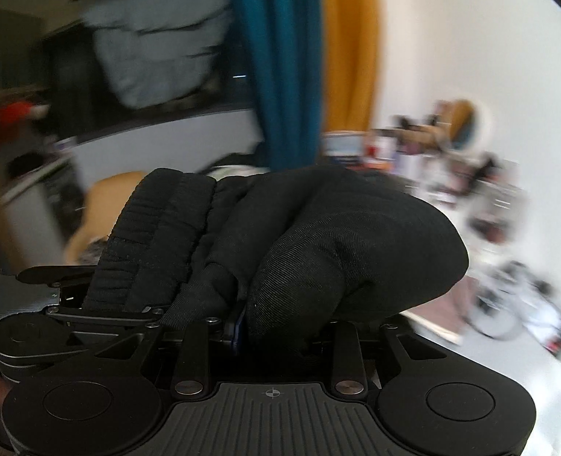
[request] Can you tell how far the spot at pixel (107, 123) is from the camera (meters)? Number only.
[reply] 1.90
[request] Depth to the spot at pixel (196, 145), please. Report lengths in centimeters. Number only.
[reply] 231
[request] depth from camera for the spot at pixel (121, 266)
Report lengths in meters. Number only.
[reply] 0.15
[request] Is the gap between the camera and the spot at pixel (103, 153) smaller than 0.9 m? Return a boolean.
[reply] False
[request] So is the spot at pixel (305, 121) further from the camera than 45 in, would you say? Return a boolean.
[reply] False
